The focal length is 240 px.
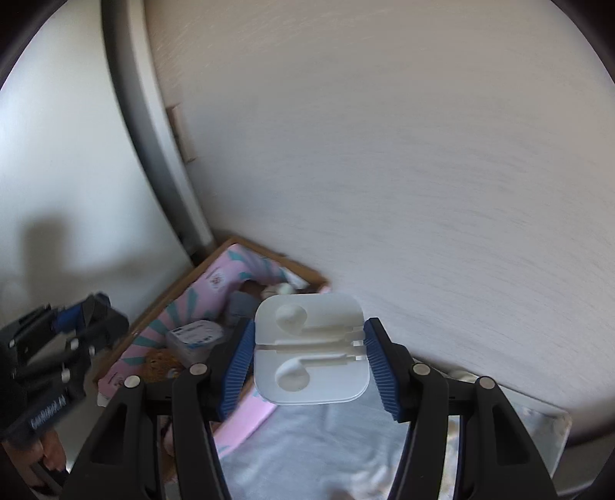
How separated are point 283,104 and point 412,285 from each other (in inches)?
8.32

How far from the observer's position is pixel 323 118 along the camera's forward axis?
0.16 m

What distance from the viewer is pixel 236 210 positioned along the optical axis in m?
0.32

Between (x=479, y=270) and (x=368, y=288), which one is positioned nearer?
(x=479, y=270)

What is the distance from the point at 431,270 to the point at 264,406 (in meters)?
0.24

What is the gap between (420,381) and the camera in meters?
0.07

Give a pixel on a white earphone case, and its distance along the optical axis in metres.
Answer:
(310, 353), 0.118 metres

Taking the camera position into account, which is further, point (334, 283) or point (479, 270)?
point (334, 283)

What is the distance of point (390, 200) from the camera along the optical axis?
0.18 metres

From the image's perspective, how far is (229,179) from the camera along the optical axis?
0.927 ft

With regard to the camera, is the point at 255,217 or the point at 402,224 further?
the point at 255,217

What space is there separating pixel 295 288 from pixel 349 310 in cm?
18.3

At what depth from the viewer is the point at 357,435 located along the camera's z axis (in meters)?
0.23

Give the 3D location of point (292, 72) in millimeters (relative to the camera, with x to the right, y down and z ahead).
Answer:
(-11, -145, 144)

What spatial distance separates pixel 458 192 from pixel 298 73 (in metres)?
0.15

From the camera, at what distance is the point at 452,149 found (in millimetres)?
123

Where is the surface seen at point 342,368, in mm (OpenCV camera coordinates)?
(19, 59, 115)

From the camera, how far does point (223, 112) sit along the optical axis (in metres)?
0.21
